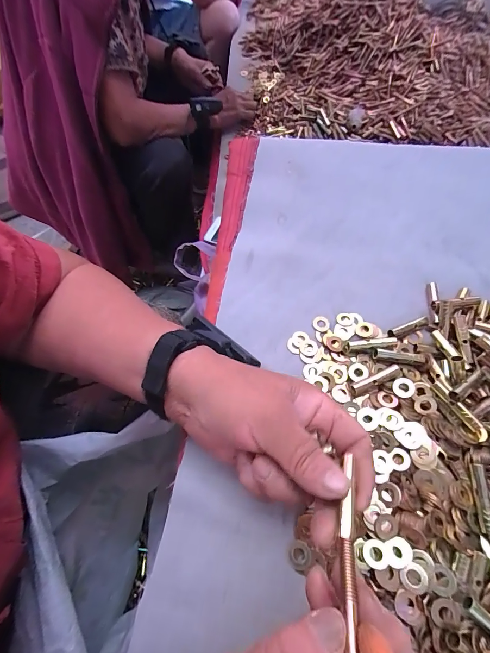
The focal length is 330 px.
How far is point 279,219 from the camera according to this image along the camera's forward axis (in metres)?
0.37

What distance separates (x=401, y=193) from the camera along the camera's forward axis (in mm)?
380

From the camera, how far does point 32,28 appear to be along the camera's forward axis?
549 millimetres

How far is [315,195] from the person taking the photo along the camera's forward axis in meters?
0.38

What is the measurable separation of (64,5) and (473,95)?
33.30 inches

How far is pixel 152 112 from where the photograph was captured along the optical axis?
2.047 ft

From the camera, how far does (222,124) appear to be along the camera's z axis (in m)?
0.76

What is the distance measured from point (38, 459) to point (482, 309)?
1.573 ft

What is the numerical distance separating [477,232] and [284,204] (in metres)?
0.21

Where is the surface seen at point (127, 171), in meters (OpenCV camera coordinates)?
(-0.246, -0.325, 0.688)

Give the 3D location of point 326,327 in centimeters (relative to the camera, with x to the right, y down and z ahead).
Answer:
(7.7, 0.1, 31.1)

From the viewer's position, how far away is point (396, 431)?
25.6 centimetres

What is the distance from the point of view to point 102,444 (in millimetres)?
341

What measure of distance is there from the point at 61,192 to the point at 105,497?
671 mm

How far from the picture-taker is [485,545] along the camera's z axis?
222 mm

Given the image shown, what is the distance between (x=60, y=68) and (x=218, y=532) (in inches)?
29.37

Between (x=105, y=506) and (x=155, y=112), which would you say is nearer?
(x=105, y=506)

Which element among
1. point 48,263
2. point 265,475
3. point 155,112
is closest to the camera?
point 265,475

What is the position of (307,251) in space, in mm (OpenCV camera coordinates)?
(66, -79, 344)

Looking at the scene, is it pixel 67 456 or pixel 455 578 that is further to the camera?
pixel 67 456

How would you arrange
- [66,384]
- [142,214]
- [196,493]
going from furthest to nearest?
1. [142,214]
2. [66,384]
3. [196,493]

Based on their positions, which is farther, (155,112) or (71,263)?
(155,112)

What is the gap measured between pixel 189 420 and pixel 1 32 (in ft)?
2.80
